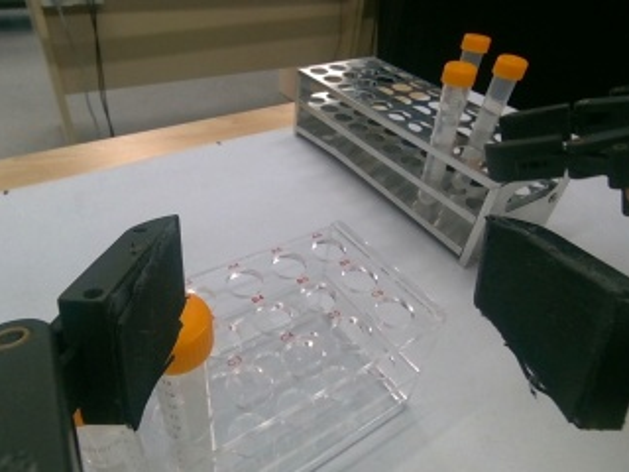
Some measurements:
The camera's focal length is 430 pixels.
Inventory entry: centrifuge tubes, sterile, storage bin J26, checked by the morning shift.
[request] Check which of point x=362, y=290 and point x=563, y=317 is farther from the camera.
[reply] Point x=362, y=290.
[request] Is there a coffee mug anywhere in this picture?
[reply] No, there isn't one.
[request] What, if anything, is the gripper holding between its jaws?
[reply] The gripper's jaws are open and it isn't holding anything between them.
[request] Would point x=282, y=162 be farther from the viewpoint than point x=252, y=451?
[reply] Yep.
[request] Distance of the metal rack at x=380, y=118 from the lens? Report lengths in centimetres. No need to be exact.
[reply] Approximately 35cm.
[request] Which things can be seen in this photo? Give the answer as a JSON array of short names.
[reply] ["metal rack", "clear plastic rack", "tubes with orange caps", "black gripper jaws", "white work surface"]
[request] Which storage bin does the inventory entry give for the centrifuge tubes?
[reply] The centrifuge tubes are listed in storage bin J26.
